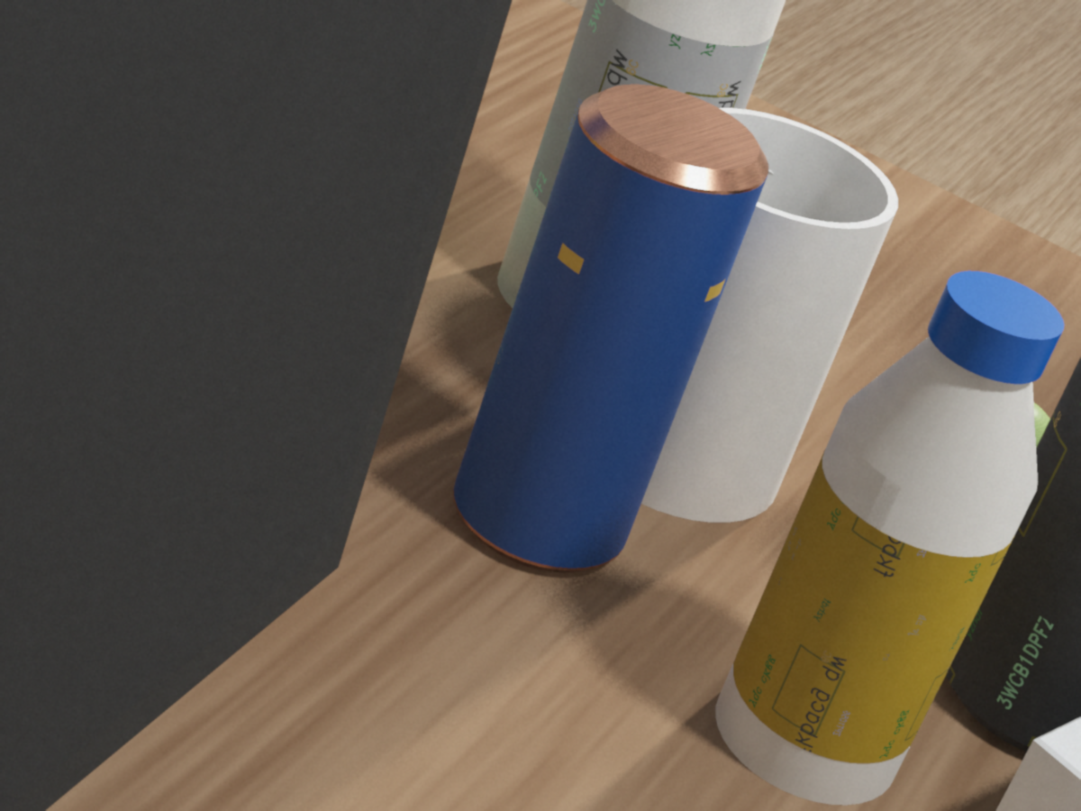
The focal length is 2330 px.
1. please estimate depth for the bottle near (893, 550)
[cm] Roughly is fine. Tell me briefly.
57 cm.
2. Find the distance between the bottle near (893, 550) and the can near (607, 324). [cm] Roughly is fine. Tell me briefly.
Just about 10 cm.
3. Estimate, in the real 3D scene, the distance from point (74, 4) to point (940, 596). [cm] Roughly is fine. Tell me briefly.
About 35 cm, straight-line.
